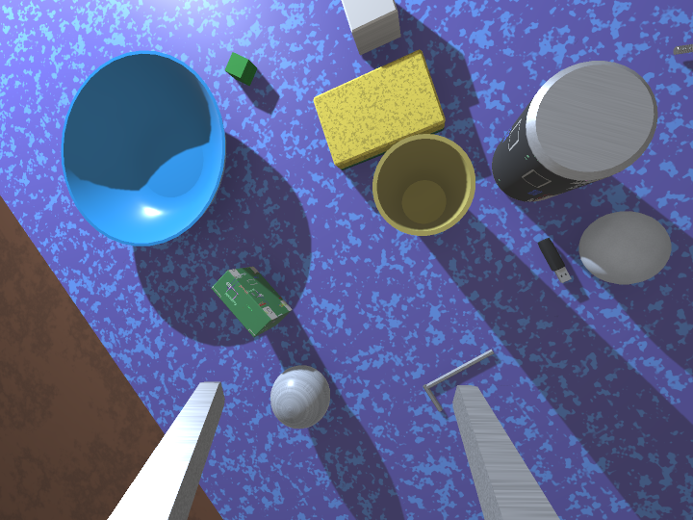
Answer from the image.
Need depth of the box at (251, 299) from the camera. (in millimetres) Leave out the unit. 326
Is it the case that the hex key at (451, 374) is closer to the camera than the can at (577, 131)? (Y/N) N.
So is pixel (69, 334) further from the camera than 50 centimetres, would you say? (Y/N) Y.
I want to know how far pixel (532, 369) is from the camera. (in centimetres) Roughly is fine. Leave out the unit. 33
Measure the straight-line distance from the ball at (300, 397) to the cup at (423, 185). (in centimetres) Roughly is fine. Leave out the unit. 22
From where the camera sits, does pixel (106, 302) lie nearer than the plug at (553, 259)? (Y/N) N.
